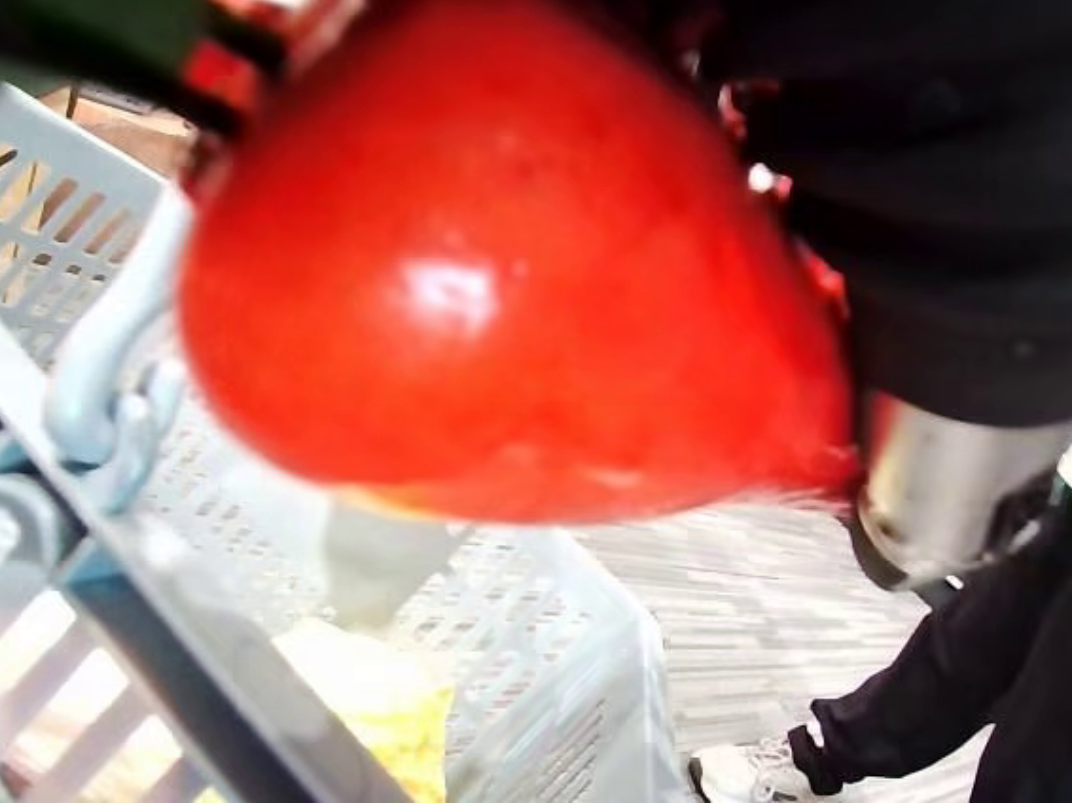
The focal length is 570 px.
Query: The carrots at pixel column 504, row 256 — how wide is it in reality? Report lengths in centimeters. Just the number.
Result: 7.0
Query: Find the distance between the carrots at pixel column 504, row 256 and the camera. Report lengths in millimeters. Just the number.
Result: 56
